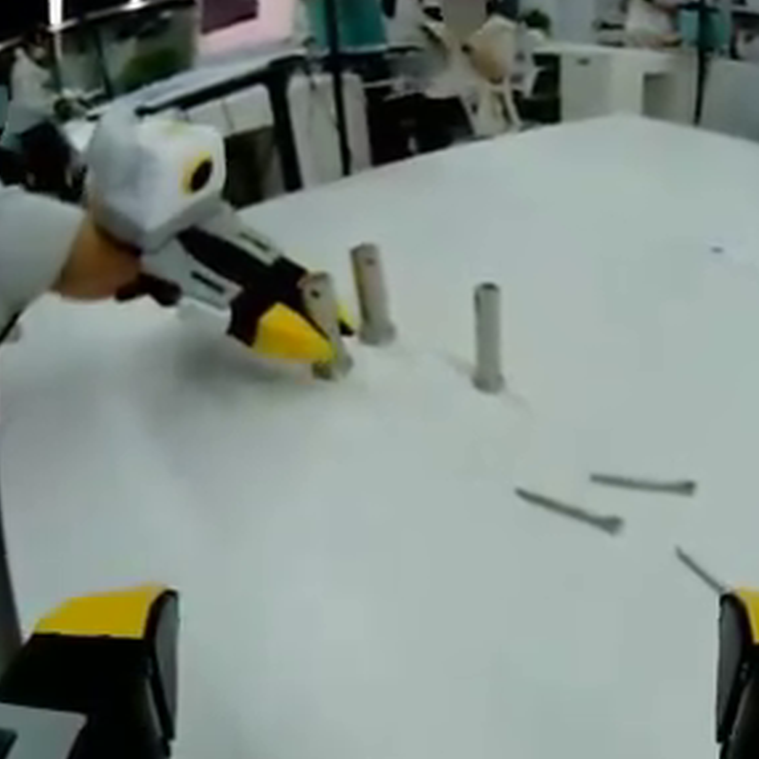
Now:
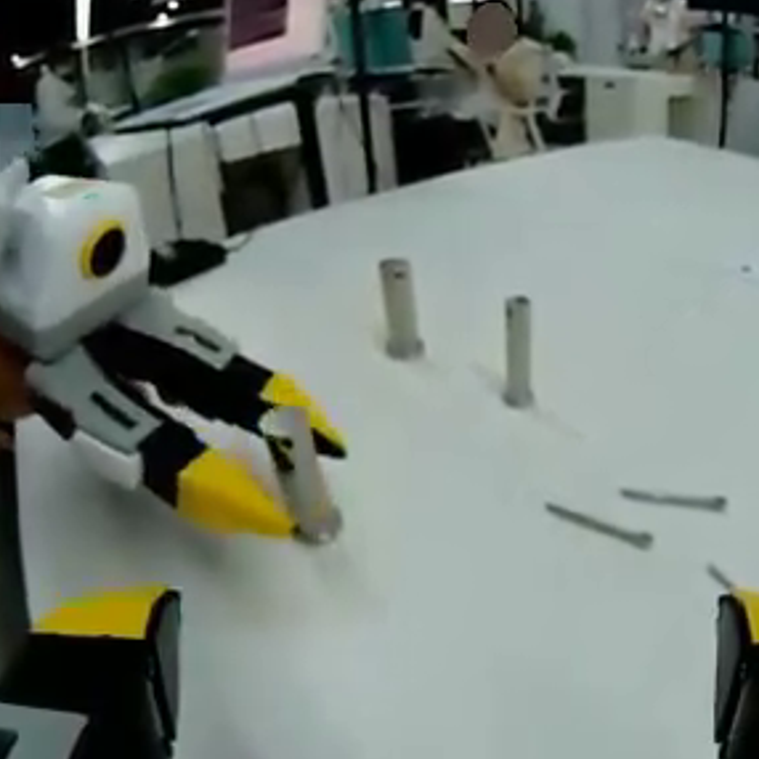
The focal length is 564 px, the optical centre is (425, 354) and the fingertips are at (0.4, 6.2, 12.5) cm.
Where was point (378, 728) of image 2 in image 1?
[359, 716]
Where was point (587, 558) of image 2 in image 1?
[558, 545]
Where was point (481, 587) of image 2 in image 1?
[454, 574]
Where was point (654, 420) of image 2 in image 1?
[624, 404]
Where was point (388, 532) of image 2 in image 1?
[364, 520]
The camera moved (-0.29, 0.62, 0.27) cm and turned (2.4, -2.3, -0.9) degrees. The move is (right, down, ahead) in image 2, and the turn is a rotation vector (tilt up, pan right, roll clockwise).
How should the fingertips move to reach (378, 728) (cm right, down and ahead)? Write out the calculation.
Same point in image 1: (359, 716)
Lens distortion: too large to triangulate
Estimated depth ≈ 16.4 cm
Right of the camera ≈ -1.6 cm
Down from the camera ≈ 13.0 cm
From the fingertips = (right, down, depth) - fingertips = (-1.6, 13.0, 16.4) - (0.4, 6.2, 12.5) = (-2.0, 6.8, 3.9) cm
Between the fingers? no
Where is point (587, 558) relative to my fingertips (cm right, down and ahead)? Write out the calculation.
Same point in image 1: (558, 545)
Lens distortion: too large to triangulate
Estimated depth ≈ 22.1 cm
Right of the camera ≈ 6.9 cm
Down from the camera ≈ 8.7 cm
From the fingertips = (right, down, depth) - fingertips = (6.9, 8.7, 22.1) - (0.4, 6.2, 12.5) = (6.5, 2.5, 9.6) cm
Between the fingers? no
